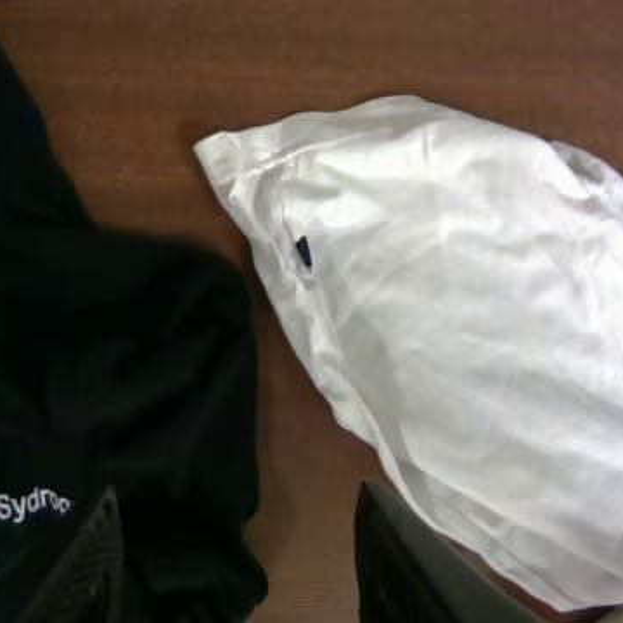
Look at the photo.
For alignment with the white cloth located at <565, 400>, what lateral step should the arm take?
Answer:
Taken left-right from the claw, the white cloth located at <565, 400> is located 17.9 cm to the right.
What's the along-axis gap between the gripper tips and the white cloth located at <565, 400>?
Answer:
The approach depth from the fingertips to the white cloth located at <565, 400> is about 18.5 cm.
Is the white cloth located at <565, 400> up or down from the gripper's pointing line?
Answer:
In the end effector's frame, the vertical direction toward the white cloth located at <565, 400> is down.
